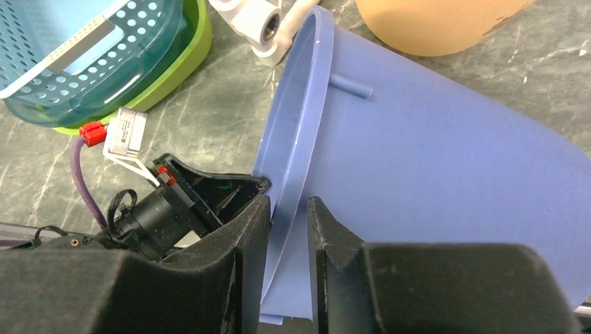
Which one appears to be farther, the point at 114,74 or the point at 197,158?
the point at 197,158

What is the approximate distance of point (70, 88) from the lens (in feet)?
1.143

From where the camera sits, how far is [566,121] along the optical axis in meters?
0.385

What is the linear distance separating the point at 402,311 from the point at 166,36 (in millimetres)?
361

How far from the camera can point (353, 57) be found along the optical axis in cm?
16.5

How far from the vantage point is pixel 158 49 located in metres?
0.321

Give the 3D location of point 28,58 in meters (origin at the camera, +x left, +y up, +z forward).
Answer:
(0.350, 0.137, 0.384)

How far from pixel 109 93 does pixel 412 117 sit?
0.319 metres

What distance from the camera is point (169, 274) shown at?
4.3cm

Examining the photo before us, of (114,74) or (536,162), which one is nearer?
(536,162)

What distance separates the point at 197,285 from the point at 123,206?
0.287m

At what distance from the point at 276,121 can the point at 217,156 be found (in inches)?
5.60

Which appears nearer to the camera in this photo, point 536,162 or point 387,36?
point 536,162

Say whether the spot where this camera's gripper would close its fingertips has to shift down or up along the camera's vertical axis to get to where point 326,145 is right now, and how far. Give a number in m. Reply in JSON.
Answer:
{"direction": "up", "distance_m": 0.029}

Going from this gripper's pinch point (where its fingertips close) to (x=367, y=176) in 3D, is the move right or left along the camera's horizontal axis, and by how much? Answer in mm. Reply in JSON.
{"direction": "right", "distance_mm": 40}

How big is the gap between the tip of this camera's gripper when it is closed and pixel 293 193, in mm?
7

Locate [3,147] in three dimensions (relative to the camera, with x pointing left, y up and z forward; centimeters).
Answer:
(49.9, 3.1, 50.2)

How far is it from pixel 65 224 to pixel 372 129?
54.3 cm

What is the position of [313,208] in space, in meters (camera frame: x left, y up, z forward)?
(-0.005, -0.017, 0.122)

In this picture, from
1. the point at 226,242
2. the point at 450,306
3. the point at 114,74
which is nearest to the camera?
the point at 450,306

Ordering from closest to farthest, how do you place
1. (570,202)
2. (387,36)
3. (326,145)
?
(326,145) < (570,202) < (387,36)

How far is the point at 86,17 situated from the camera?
41.6 centimetres

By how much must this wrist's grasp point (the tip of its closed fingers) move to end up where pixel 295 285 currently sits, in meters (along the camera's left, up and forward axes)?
(-0.003, -0.050, 0.023)

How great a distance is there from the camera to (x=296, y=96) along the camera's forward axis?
340mm

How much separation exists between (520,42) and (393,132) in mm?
367

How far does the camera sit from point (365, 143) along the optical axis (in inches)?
6.09

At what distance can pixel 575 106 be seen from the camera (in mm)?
384
